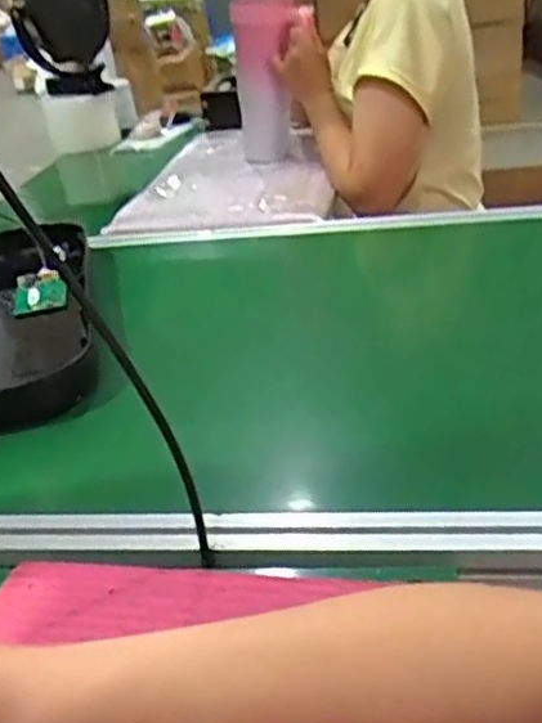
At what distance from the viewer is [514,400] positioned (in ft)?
4.38

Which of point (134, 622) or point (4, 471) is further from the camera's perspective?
point (4, 471)

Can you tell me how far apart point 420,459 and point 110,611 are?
113.5 centimetres

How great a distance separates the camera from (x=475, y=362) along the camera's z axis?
1294 millimetres

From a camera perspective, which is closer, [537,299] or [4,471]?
[4,471]

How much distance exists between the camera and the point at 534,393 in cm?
130.4

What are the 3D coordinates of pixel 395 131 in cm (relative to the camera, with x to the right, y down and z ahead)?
(18.2, -32.6, 117.2)

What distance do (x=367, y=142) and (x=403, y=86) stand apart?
9.5 centimetres

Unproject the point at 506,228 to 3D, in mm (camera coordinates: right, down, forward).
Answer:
(303, -168, 1018)

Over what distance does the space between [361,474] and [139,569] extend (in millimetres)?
1141

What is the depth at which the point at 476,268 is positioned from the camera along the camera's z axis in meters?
1.11

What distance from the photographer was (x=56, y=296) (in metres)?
0.97

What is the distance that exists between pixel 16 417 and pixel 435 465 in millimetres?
983

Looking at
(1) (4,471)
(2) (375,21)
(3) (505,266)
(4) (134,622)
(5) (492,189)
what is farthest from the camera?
(5) (492,189)

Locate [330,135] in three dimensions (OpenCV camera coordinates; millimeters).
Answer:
(91, -335, 1230)

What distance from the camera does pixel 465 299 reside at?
1.17 m

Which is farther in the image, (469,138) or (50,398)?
(469,138)

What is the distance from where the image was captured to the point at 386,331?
1.30 metres

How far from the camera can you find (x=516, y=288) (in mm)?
1109

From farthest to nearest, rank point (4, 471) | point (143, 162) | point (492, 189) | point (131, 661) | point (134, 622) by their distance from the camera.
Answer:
1. point (492, 189)
2. point (143, 162)
3. point (4, 471)
4. point (134, 622)
5. point (131, 661)

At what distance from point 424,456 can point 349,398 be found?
0.20 m

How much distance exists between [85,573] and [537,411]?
102.0 centimetres

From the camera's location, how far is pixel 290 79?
51.58 inches
